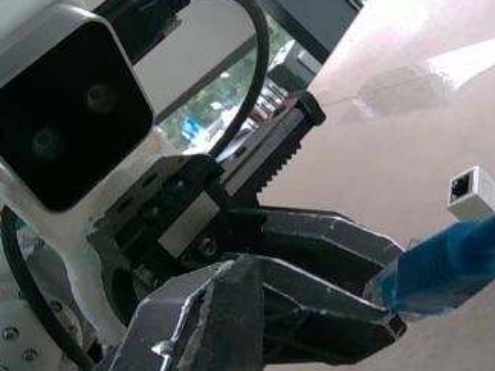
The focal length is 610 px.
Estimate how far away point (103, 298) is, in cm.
18.0
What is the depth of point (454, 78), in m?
0.422
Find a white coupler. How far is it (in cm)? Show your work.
Pixel: (468, 193)
Endpoints: (454, 216), (491, 179)
Apparent size = √((491 - 454)² + (216 - 179)²) = 52 px
Physical size ≈ 2.5 cm
Distance from the camera = focal length · physical size / apparent size = 610 · 2.5 / 52 = 29.3 cm
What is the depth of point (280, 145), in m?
0.195
